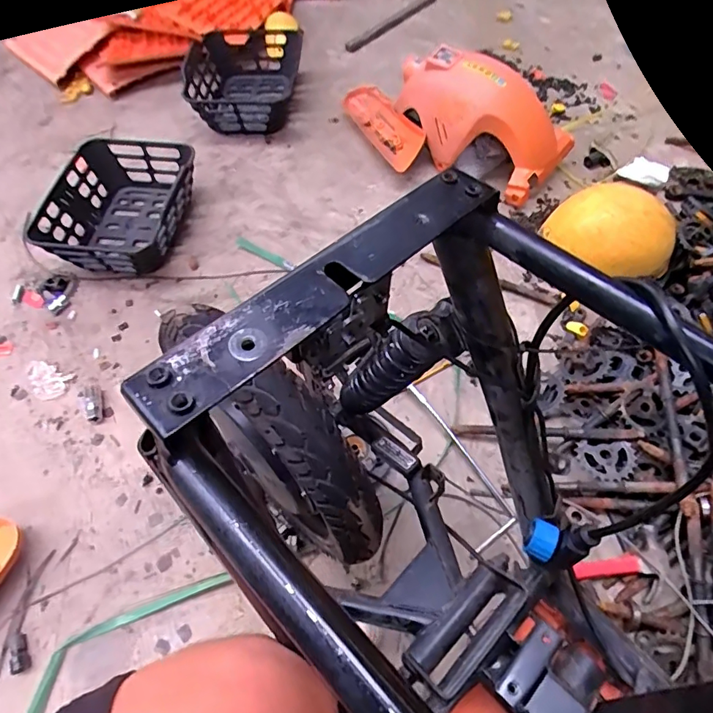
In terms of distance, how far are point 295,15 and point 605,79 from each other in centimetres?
107.0

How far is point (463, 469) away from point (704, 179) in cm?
94.4

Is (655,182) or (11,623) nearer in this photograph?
(11,623)

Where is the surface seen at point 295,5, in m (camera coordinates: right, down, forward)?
(-0.216, -1.246, 1.716)

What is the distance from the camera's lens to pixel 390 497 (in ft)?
2.525

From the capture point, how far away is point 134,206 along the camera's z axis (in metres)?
1.025

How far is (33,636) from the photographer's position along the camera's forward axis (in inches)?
27.28

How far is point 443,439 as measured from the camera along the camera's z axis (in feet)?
2.720

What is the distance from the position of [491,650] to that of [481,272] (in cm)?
33.0

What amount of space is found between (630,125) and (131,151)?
122.7 cm

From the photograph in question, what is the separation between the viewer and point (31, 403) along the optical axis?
86.8cm

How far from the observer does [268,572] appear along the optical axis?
168 mm

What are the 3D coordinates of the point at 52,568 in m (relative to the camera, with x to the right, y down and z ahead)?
(-0.466, 0.326, 0.742)

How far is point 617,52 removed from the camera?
4.870 feet

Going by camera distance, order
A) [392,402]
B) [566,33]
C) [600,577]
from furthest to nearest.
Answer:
[566,33] > [392,402] > [600,577]

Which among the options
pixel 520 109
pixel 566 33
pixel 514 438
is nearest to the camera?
pixel 514 438

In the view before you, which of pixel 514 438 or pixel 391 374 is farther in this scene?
pixel 391 374

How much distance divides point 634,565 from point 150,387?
75.7 cm

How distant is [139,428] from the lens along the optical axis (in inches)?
33.78

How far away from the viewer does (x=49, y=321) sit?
0.923m

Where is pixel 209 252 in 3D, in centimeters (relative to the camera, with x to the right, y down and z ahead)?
(-31.0, -21.9, 101.9)

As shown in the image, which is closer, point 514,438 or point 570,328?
point 514,438

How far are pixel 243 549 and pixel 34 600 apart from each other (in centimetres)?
76.2
